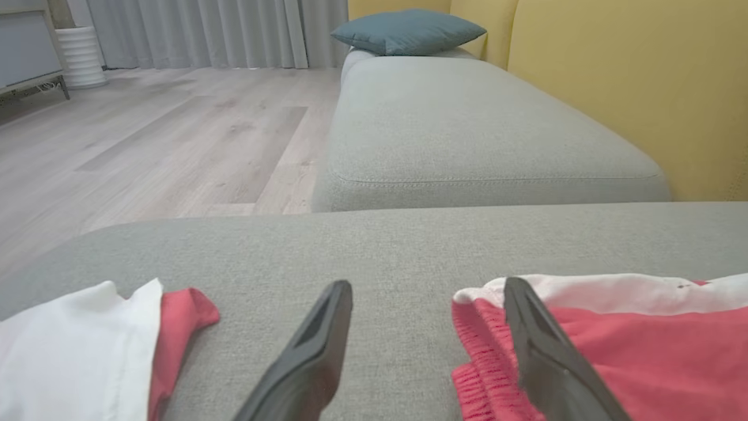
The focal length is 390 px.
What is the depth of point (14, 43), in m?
1.876
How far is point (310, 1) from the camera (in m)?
3.097
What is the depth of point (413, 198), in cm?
53.8
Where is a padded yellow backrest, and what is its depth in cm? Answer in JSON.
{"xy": [746, 59], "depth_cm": 51.1}
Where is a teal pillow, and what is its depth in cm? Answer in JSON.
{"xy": [413, 32], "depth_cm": 146.4}
